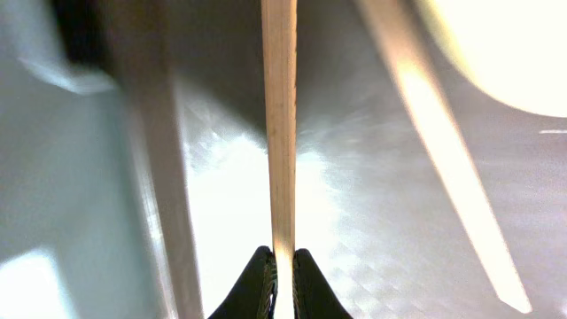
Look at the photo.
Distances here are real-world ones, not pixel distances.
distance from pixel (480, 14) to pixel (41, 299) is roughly nine inches
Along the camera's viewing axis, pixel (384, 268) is seven inches out.
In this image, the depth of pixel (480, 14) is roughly four inches.
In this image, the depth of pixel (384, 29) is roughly four inches.
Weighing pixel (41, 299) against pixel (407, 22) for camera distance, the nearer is pixel (407, 22).
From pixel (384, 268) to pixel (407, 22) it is five inches.
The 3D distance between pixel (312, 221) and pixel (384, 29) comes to four inches.
